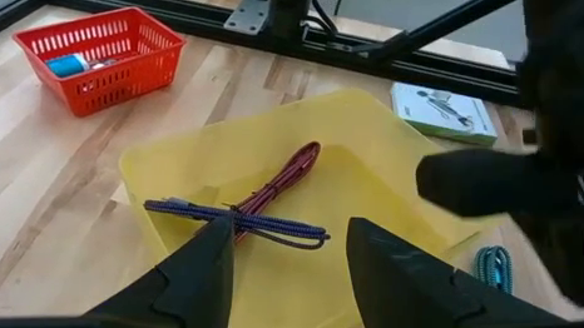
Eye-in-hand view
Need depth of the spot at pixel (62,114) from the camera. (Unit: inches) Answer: Roughly 16.1 in.
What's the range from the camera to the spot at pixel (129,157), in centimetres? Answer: Roughly 30.6 cm.
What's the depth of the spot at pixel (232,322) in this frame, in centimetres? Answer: Roughly 28.4 cm.
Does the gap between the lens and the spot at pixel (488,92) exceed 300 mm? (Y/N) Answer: Y.
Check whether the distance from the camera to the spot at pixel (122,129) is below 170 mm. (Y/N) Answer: N.
